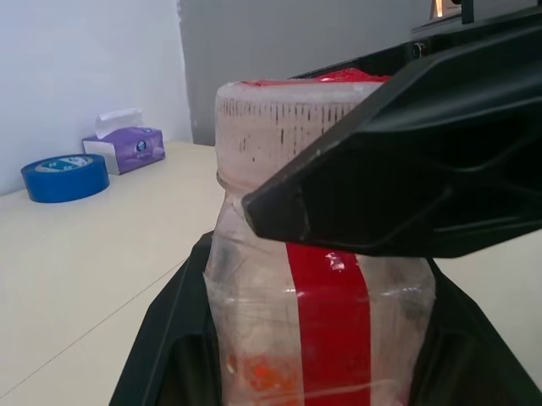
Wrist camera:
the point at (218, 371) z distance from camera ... 6.4 cm
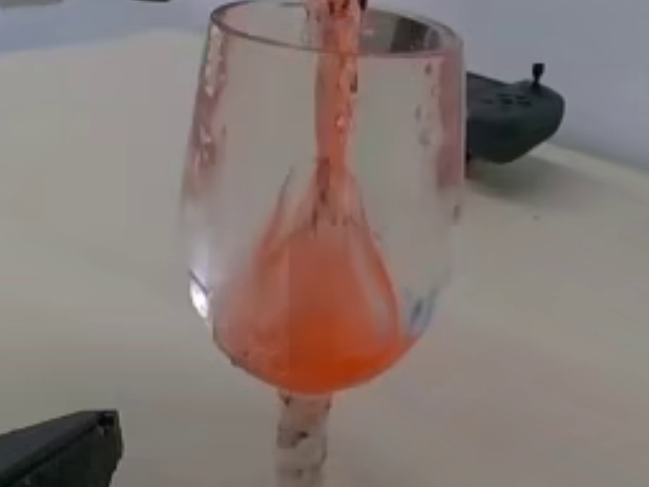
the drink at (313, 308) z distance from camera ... 24.8 cm
